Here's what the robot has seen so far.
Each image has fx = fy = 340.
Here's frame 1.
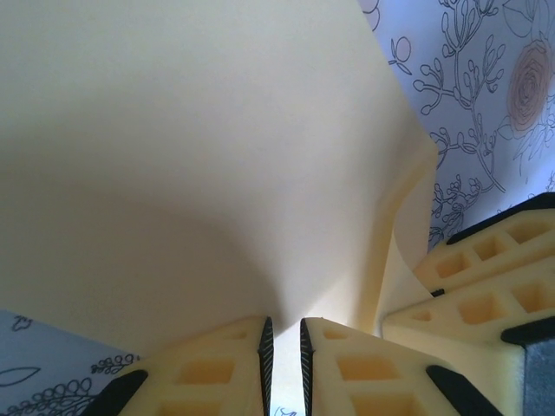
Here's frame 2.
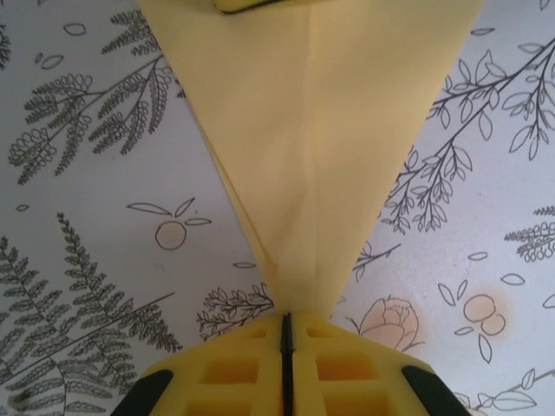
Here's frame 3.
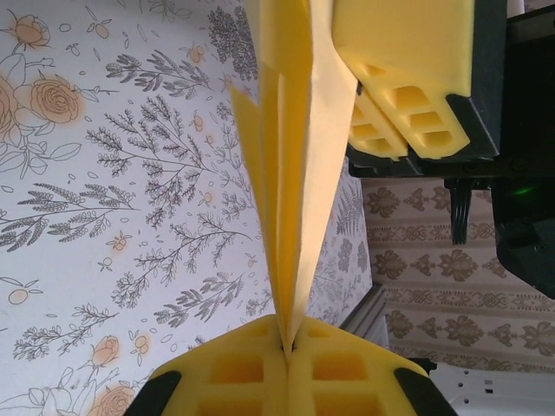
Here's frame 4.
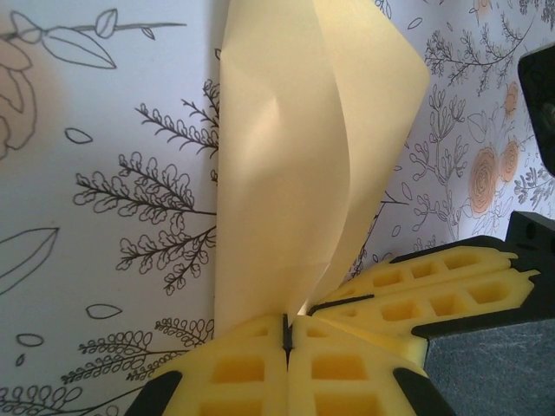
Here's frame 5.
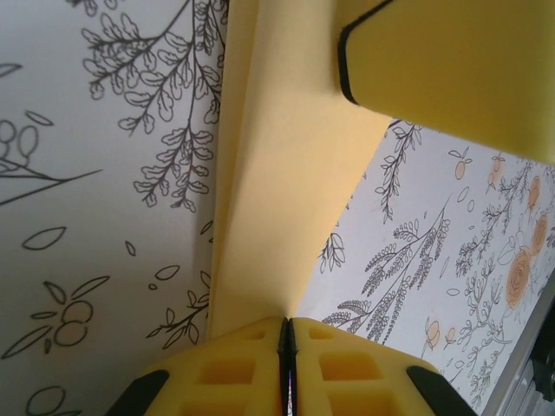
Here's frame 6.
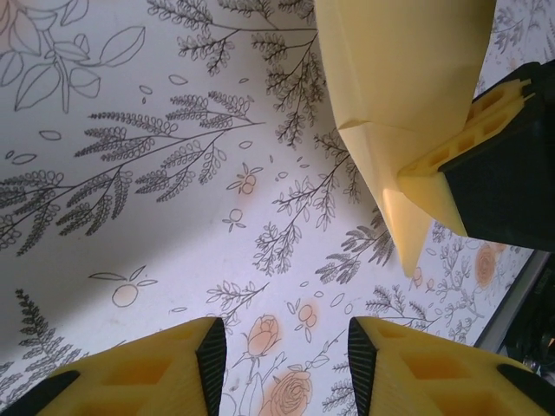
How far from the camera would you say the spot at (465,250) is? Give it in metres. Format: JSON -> {"estimate_m": 0.271}
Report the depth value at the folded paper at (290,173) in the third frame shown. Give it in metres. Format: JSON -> {"estimate_m": 0.075}
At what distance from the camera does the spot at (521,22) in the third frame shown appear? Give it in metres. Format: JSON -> {"estimate_m": 0.130}
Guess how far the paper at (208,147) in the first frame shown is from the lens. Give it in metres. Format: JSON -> {"estimate_m": 0.073}
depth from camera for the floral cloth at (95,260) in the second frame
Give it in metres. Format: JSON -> {"estimate_m": 0.092}
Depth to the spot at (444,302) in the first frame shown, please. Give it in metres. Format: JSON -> {"estimate_m": 0.095}
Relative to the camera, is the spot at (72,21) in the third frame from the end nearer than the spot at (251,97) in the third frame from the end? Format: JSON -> {"estimate": true}
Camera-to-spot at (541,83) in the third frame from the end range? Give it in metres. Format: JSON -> {"estimate_m": 0.101}
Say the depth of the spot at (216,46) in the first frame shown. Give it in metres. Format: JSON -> {"estimate_m": 0.068}
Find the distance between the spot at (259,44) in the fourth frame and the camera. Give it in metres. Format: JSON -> {"estimate_m": 0.082}
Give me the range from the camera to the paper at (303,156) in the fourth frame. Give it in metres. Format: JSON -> {"estimate_m": 0.093}
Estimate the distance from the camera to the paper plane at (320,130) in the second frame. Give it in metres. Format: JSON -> {"estimate_m": 0.088}
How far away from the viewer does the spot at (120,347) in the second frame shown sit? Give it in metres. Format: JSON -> {"estimate_m": 0.095}
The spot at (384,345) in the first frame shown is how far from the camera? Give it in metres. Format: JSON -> {"estimate_m": 0.072}
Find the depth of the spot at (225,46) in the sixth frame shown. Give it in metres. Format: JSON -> {"estimate_m": 0.139}
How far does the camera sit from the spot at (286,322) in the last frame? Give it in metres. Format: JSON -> {"estimate_m": 0.164}
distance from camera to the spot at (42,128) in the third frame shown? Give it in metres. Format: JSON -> {"estimate_m": 0.196}
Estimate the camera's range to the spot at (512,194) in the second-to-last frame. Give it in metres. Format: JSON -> {"estimate_m": 0.192}
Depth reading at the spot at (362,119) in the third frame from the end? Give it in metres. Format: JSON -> {"estimate_m": 0.111}
